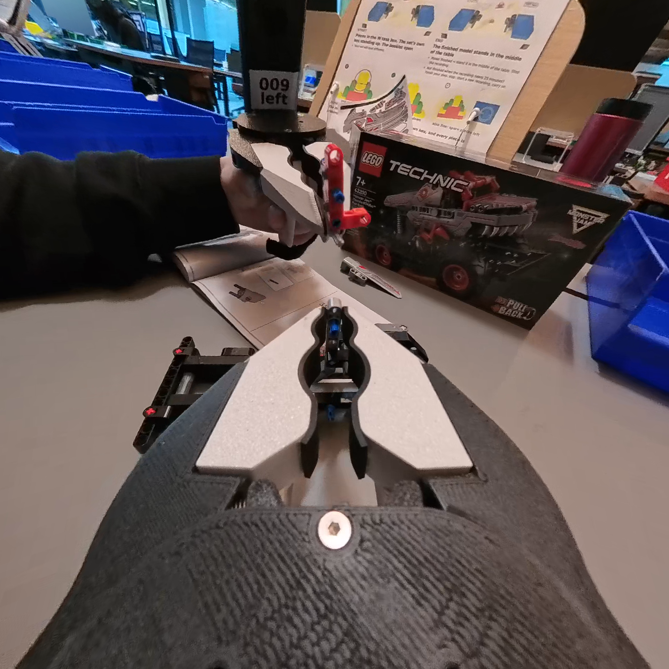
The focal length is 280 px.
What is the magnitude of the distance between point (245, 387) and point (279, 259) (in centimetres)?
28.7

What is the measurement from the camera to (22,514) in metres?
0.136

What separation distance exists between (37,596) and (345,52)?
0.667 meters

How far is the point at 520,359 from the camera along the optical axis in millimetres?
283

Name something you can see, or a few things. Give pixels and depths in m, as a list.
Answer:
- open instruction booklet (260, 290): 0.296 m
- dark red bottle (600, 140): 0.384 m

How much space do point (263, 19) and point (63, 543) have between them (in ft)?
1.061

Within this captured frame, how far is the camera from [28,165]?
8.66 inches

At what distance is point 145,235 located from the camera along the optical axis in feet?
0.853

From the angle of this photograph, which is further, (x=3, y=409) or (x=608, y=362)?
(x=608, y=362)

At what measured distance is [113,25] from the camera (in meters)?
2.898

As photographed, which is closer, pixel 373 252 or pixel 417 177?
pixel 417 177

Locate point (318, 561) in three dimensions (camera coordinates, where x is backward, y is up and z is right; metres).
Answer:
(-0.046, -0.037, -0.003)

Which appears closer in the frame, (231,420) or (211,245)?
(231,420)

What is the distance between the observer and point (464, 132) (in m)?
0.382

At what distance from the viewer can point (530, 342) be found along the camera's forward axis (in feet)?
1.008

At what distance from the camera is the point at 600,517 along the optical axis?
178 mm

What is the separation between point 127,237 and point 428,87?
1.443 feet

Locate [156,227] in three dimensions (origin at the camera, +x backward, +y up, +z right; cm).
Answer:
(-26.2, 10.0, -16.5)
